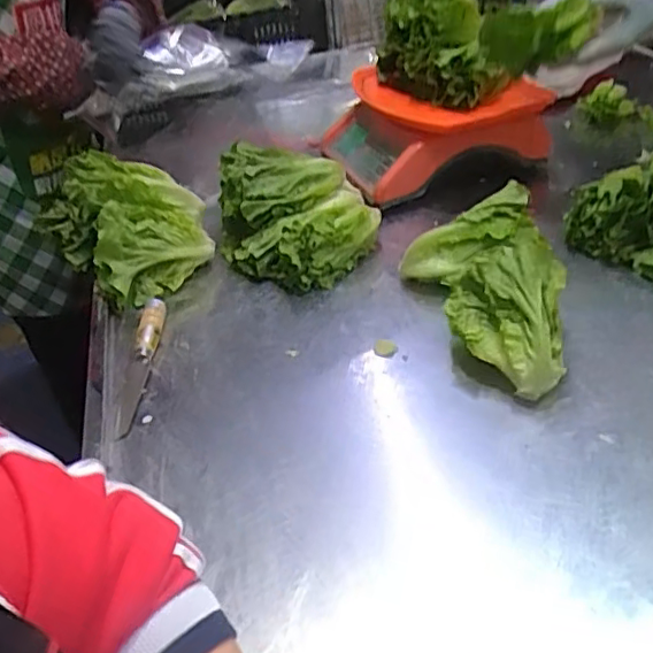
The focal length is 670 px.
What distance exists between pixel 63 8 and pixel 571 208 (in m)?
0.926

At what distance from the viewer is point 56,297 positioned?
1391mm

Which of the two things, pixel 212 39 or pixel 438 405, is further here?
pixel 212 39

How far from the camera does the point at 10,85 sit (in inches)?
41.41

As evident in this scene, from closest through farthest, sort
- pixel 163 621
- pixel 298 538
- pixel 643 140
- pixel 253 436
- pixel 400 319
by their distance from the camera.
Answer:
1. pixel 163 621
2. pixel 298 538
3. pixel 253 436
4. pixel 400 319
5. pixel 643 140

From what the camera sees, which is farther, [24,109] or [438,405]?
[24,109]

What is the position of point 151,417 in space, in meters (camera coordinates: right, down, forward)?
(-0.176, 0.092, 0.669)

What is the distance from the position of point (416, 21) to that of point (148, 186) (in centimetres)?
44.5

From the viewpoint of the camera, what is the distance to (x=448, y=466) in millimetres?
599

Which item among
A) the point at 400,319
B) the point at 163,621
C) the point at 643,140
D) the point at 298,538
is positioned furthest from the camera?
the point at 643,140

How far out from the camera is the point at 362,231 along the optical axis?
0.863 meters

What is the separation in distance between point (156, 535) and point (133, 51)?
95.7cm

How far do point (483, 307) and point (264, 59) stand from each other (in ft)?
2.667

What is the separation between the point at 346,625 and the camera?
0.480 metres

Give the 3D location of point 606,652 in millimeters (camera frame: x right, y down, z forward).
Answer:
(186, 216, 442)

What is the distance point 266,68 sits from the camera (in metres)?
1.280

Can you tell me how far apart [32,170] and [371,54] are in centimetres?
75.5

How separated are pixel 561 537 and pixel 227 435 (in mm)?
315

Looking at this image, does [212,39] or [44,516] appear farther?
[212,39]

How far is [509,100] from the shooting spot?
36.03 inches

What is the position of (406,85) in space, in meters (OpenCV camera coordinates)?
(0.119, -0.358, 0.990)

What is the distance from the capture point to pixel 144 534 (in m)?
0.339

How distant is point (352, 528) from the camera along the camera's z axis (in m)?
0.551
